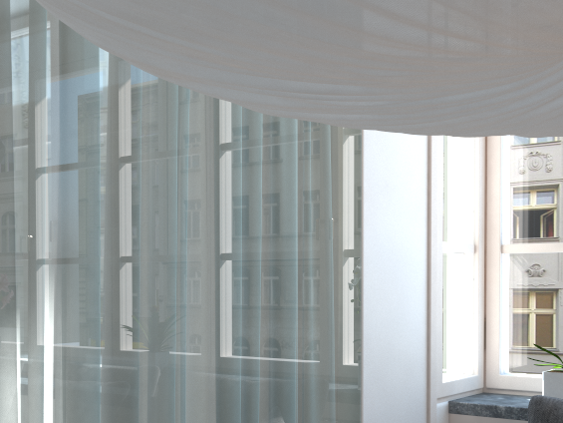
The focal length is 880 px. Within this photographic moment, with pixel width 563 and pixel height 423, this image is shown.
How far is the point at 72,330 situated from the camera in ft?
5.77

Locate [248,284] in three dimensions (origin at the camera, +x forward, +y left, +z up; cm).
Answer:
(226, 8, -19)

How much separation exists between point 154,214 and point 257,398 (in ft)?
1.96

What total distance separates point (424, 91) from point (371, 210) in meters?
1.82

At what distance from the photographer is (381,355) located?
9.23 ft

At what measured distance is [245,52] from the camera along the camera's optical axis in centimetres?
88

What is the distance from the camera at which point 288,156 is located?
7.98 ft

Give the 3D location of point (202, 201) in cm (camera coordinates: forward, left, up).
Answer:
(212, 19, 2)

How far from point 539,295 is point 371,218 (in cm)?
6122

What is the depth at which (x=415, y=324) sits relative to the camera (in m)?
3.02

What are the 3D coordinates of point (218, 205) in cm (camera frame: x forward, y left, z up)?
(217, 15, 2)

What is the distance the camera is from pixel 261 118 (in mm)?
2339

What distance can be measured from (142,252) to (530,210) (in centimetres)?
6277

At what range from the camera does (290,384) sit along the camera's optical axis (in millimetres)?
2392

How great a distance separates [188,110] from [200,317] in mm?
491

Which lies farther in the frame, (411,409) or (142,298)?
(411,409)

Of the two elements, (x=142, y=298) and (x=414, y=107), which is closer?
(x=414, y=107)

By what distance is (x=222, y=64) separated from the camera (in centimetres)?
95

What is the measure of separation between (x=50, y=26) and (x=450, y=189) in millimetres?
35289

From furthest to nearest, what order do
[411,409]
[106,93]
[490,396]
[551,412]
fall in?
[490,396] > [411,409] > [551,412] > [106,93]

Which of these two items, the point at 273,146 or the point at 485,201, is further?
the point at 485,201

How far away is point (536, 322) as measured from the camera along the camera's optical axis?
2405 inches

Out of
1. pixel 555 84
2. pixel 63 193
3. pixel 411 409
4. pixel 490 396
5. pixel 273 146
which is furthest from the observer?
pixel 490 396
